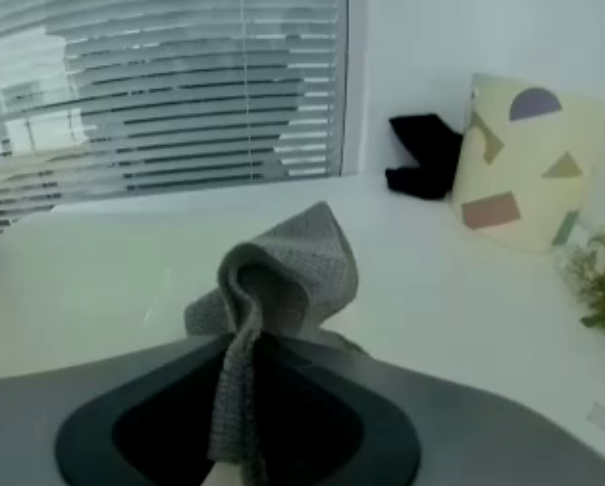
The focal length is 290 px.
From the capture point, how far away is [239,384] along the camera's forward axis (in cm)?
9.8

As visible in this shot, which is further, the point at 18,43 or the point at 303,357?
the point at 18,43

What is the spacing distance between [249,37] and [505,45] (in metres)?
0.437

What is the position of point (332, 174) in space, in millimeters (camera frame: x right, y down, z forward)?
(55, -121, 512)

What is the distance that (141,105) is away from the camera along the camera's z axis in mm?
368

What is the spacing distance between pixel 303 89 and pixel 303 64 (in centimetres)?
4.0

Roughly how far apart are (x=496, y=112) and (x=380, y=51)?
203 mm

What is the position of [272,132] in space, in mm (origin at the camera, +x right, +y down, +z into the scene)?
(-46, -183, 456)

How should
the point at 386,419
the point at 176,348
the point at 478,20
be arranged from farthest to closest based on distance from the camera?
the point at 478,20, the point at 176,348, the point at 386,419

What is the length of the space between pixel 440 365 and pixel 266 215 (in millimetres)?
263

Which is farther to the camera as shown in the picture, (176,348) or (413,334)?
(413,334)

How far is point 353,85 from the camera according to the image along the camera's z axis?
1.357ft

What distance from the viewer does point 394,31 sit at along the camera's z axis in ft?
1.216

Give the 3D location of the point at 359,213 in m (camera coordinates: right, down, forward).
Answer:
(0.078, -0.039, 0.397)

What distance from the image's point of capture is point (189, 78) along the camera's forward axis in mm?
368

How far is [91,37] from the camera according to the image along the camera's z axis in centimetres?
28.4

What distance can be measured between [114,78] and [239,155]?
237mm

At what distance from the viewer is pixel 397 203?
418 millimetres

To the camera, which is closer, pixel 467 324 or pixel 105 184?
pixel 467 324

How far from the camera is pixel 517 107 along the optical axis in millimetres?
260

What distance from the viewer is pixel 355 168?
494 mm

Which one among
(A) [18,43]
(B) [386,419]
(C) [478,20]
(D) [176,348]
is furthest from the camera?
(C) [478,20]

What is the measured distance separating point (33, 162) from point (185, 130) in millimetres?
285
